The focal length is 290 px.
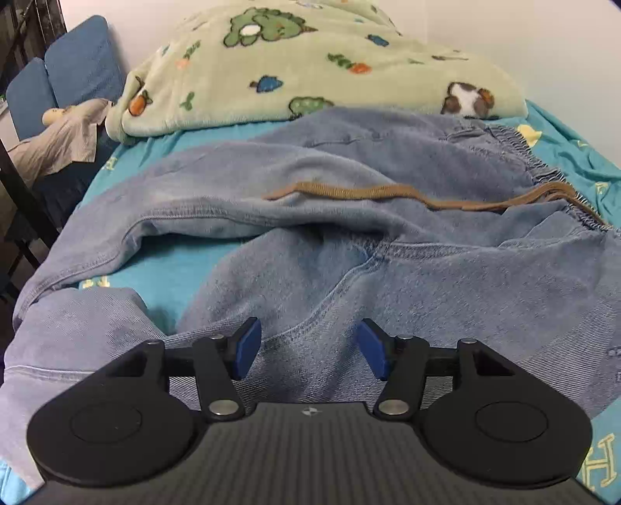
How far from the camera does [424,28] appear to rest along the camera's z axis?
2.751 ft

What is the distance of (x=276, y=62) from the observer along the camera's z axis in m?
0.446

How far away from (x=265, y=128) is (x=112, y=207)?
264 mm

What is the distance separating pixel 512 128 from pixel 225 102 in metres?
0.461

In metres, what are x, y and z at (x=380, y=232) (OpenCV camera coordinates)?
(0.048, -0.014, 0.200)

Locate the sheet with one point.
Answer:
[217, 253]

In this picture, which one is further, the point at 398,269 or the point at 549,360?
the point at 398,269

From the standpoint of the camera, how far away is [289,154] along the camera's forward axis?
28.5cm

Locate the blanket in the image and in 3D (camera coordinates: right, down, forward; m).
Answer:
(311, 70), at (-0.002, -0.317, 0.437)

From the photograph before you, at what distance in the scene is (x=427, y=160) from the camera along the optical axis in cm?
28.9

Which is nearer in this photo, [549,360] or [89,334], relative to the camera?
[549,360]

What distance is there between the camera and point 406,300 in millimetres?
171

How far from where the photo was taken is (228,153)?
329 mm

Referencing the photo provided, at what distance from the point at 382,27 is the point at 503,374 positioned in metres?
0.761

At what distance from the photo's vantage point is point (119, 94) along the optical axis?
81.3 centimetres

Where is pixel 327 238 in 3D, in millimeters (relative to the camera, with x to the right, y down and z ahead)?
(12, -10, 222)

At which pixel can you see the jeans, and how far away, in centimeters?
(349, 272), 19.0 centimeters

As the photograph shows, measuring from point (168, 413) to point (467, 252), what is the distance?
18.5cm

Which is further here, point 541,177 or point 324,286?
point 541,177

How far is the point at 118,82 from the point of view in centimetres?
78.8
